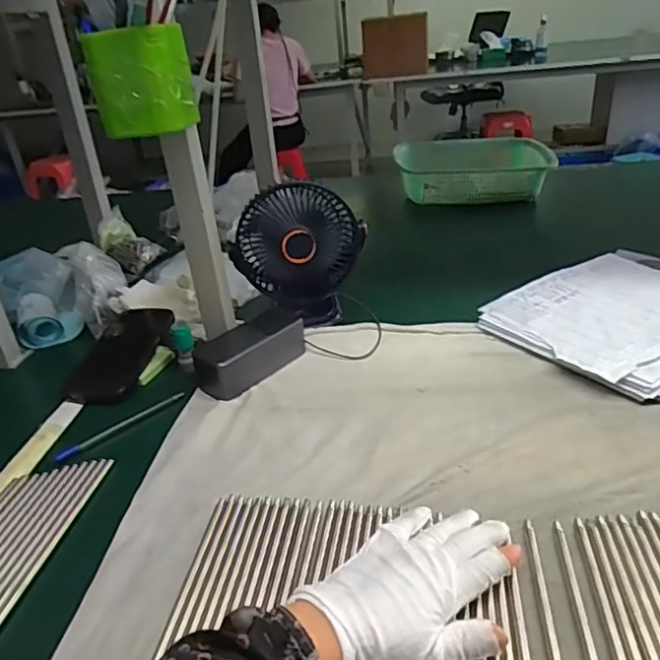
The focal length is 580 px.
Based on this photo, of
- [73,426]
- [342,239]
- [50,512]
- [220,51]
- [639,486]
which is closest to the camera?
[639,486]

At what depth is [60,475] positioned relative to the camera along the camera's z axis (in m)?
0.542

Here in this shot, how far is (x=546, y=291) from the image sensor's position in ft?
2.464

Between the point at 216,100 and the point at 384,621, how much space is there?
33.22 inches

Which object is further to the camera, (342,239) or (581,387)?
(342,239)

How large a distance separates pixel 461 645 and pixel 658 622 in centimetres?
13.2

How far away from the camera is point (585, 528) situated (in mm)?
433

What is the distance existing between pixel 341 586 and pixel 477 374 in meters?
0.321

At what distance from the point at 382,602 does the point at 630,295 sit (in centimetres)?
55.0

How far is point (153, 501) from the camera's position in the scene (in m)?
0.501

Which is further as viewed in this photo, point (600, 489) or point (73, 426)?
point (73, 426)

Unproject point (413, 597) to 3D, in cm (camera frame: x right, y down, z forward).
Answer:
(5.1, 16.4, 35.3)

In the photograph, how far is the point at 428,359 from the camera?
25.97 inches

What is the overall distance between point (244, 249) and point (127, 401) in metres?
0.237

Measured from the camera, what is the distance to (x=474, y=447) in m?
0.524

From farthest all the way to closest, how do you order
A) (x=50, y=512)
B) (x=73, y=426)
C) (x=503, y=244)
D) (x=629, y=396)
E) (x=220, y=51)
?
(x=503, y=244), (x=220, y=51), (x=73, y=426), (x=629, y=396), (x=50, y=512)

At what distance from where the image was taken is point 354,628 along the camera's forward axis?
0.328m

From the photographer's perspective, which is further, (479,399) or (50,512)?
(479,399)

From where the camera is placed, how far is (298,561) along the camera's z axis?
431 millimetres

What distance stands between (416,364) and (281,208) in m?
0.250

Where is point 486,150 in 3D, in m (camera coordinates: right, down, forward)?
(0.345, -0.397, 1.269)

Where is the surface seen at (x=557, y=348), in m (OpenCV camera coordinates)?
(0.246, 0.020, 0.623)

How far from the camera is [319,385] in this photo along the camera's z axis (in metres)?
0.628
